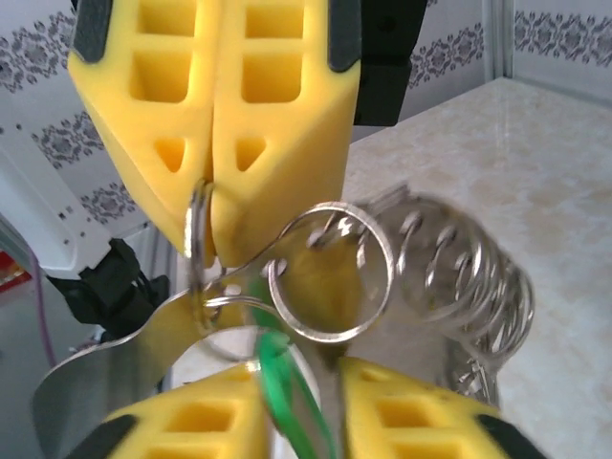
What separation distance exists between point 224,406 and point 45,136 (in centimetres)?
74.4

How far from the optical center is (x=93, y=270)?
41.4cm

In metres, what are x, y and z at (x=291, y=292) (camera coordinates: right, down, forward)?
(-0.003, 0.012, 0.079)

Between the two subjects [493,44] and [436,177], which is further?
[493,44]

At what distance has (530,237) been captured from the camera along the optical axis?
0.42 m

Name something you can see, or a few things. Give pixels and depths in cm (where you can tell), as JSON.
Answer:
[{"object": "blurred green key", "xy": [288, 403], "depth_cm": 7.3}, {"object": "loose silver ring", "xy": [330, 273]}, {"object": "keyring", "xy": [198, 234]}]

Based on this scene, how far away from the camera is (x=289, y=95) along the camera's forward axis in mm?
71

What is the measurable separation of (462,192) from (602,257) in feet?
0.61

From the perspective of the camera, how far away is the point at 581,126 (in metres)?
0.54

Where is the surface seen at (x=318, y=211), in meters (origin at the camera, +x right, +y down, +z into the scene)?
(0.003, -0.004, 0.078)

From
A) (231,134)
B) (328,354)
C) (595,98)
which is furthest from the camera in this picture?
(595,98)

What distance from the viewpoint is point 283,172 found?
0.06 m

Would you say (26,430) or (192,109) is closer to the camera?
(192,109)

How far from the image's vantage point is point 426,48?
73.3 cm

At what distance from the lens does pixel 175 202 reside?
0.191 ft

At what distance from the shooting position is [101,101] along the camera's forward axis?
6.2 cm

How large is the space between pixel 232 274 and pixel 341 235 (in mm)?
24

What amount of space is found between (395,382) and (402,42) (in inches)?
3.88
